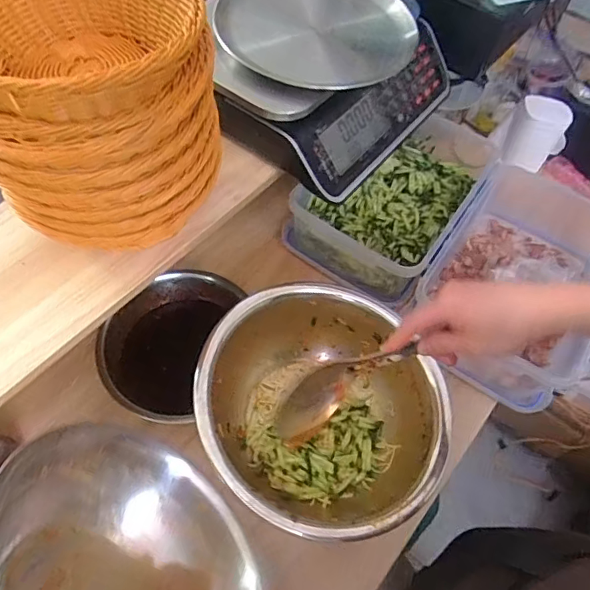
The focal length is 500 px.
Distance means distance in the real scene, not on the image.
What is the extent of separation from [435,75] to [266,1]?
0.853 feet

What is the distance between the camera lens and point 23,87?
0.314 m

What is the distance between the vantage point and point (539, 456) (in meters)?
1.297

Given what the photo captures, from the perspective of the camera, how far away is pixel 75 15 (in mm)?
440

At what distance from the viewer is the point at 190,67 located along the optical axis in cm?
40.5

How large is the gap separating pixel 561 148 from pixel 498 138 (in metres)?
0.119

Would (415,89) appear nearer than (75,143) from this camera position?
No

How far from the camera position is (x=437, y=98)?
0.704 meters

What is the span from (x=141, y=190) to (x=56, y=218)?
81 millimetres

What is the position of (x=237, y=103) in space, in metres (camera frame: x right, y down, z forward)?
(-0.067, -0.222, 0.569)

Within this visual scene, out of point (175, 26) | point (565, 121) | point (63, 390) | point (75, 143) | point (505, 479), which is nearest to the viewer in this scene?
point (75, 143)

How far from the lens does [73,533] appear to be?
414 millimetres

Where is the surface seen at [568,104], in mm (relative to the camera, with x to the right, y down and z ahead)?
(500, -349, 931)

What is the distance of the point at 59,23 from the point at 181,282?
0.385 metres

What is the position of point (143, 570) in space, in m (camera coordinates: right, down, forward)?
(-0.134, 0.242, 0.433)

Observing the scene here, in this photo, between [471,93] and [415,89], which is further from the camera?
[471,93]

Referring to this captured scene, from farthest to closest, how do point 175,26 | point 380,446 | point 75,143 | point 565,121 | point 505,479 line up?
point 505,479
point 565,121
point 380,446
point 175,26
point 75,143

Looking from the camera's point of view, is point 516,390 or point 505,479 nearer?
point 516,390

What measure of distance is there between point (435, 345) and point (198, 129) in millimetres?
295

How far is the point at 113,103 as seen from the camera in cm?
36.2

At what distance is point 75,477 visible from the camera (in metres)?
0.418

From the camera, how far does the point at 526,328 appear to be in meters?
0.424
